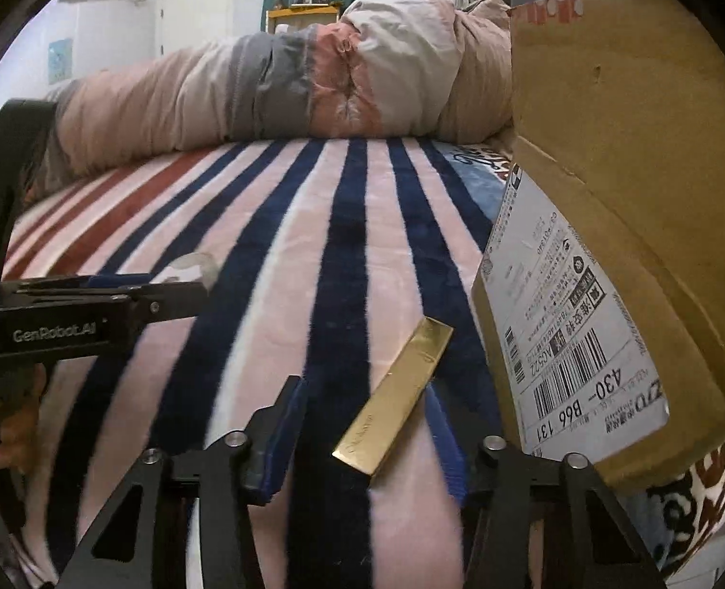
Q: Which would the camera see as farther away: the point at x=120, y=418 or the point at x=268, y=100?
(A) the point at x=268, y=100 (B) the point at x=120, y=418
A: (A) the point at x=268, y=100
Q: Can you measure the point at x=255, y=75 to the point at x=346, y=541?
(A) 1604 millimeters (B) 959 millimeters (C) 574 millimeters
A: (C) 574 millimeters
Q: Let me know the depth of the point at x=255, y=75.
(A) 242 millimeters (B) 158 millimeters (C) 373 millimeters
A: (C) 373 millimeters
